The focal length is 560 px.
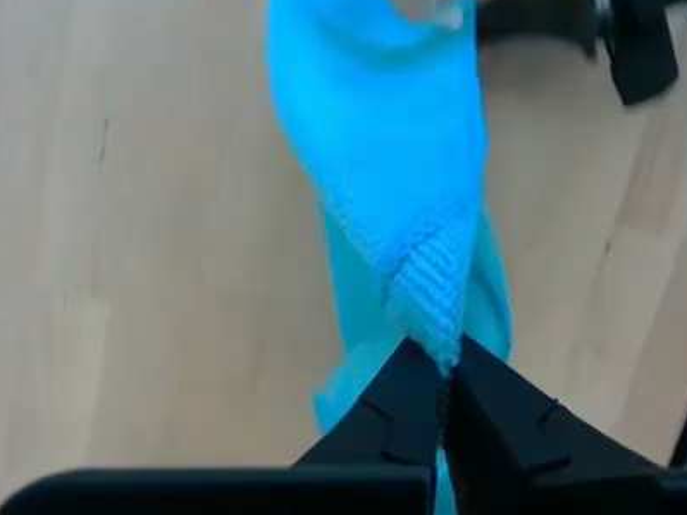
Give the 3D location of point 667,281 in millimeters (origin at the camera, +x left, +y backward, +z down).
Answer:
(-203, -333, 15)

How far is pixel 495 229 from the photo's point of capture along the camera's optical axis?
0.33m

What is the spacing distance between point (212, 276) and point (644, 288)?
0.869 ft

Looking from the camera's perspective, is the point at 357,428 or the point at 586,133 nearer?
the point at 357,428

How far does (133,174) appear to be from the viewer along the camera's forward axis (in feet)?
1.07

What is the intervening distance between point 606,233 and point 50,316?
1.104 ft

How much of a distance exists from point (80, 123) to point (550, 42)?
0.27 meters

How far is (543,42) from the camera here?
1.012ft

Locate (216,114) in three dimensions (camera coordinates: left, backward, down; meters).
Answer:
(0.070, -0.319, -0.080)

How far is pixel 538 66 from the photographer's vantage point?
1.021 feet

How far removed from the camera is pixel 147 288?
1.105ft

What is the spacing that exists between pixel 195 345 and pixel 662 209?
295mm

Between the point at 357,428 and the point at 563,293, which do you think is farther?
the point at 563,293

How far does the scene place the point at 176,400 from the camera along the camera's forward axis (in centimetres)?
34.9

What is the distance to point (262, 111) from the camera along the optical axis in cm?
31.8

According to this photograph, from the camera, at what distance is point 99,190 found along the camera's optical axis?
0.33 m

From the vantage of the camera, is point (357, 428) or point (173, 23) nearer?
point (357, 428)
